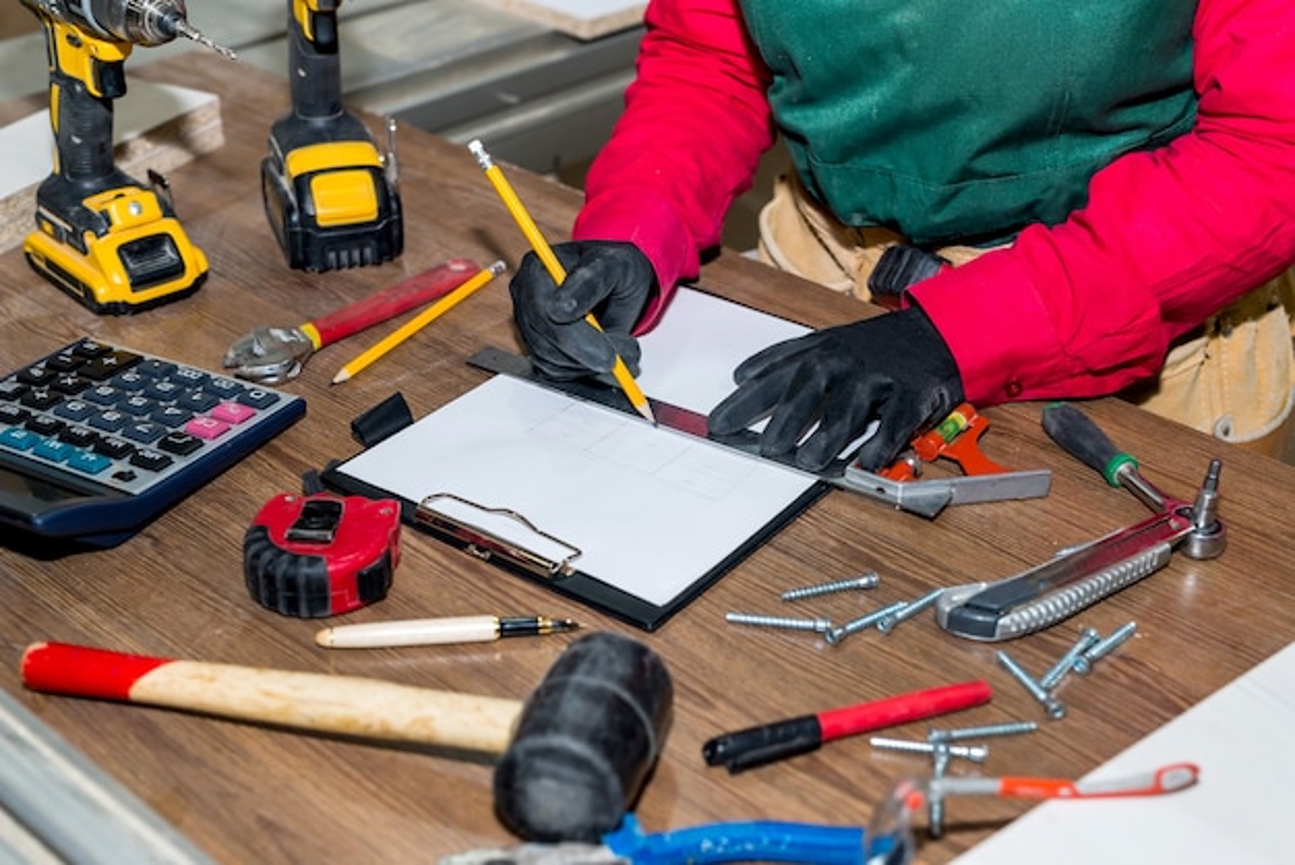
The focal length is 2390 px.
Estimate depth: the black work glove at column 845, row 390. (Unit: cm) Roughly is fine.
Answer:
126 cm
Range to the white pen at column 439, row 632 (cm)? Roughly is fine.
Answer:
111 cm
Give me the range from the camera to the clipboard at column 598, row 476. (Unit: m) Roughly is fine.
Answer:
1.23 m
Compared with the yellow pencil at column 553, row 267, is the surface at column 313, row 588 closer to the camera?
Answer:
Yes
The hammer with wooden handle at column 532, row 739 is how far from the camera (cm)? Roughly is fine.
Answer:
99 cm
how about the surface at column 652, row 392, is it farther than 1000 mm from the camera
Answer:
Yes
